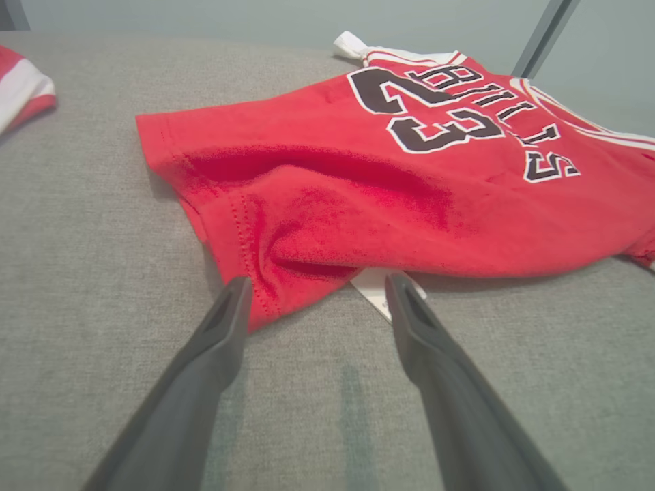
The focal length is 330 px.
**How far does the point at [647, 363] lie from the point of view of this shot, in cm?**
Approx. 17.2 cm

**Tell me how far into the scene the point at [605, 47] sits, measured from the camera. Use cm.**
Approx. 74.2 cm

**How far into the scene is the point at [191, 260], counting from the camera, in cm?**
Approx. 16.1 cm

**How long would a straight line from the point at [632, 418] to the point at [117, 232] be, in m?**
Approx. 0.272 m

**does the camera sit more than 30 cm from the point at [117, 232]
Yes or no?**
No

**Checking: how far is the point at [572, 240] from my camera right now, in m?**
Approx. 0.187 m

